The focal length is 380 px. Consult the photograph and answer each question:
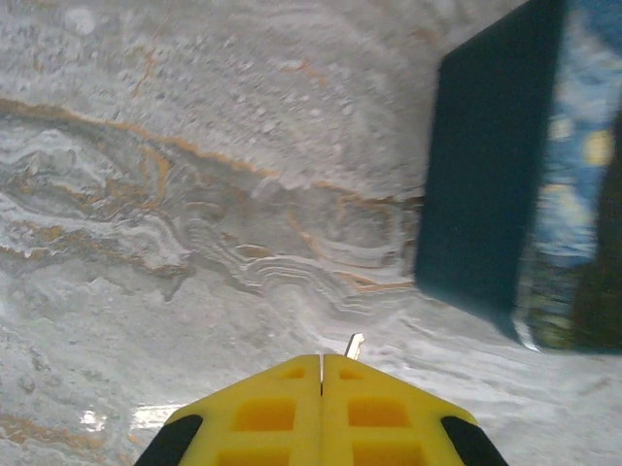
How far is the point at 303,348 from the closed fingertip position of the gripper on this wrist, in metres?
0.090

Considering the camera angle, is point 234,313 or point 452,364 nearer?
point 234,313

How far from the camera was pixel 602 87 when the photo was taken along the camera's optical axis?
0.121 m

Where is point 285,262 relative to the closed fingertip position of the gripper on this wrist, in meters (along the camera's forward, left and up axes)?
(0.082, 0.015, 0.022)

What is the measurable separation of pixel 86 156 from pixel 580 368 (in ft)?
0.927

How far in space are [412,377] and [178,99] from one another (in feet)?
0.568

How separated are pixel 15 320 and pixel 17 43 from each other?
4.23 inches

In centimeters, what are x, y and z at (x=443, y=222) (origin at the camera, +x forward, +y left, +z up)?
(16.8, -5.7, 0.5)

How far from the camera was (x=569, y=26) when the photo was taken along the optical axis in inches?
4.56

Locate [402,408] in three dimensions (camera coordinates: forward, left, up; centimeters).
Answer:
(6.8, -1.6, -3.2)

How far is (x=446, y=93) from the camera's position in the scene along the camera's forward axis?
0.584 feet

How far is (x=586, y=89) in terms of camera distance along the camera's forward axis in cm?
11.9

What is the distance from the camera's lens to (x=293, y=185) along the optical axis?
174mm

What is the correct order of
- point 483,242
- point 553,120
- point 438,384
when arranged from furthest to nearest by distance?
point 438,384 > point 483,242 > point 553,120

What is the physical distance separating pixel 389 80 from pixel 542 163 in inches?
3.52

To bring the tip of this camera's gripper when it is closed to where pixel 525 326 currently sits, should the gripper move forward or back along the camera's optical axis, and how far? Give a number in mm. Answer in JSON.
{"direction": "forward", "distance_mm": 27}

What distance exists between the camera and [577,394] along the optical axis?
0.225 m

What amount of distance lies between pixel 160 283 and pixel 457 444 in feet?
0.452

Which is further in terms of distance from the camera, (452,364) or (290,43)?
(452,364)

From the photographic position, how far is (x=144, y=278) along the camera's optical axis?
160mm

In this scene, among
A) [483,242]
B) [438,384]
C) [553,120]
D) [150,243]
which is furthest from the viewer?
[438,384]

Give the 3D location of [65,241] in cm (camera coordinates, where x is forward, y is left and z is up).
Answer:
(15.2, 10.1, -0.3)

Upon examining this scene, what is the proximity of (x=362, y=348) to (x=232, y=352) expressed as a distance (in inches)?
2.48

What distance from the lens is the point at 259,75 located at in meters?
0.167

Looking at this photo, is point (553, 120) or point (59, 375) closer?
point (553, 120)

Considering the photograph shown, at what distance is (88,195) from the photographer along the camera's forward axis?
0.153 m

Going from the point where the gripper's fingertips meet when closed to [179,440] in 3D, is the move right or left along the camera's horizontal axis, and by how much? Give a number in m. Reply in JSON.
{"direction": "left", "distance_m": 0.022}
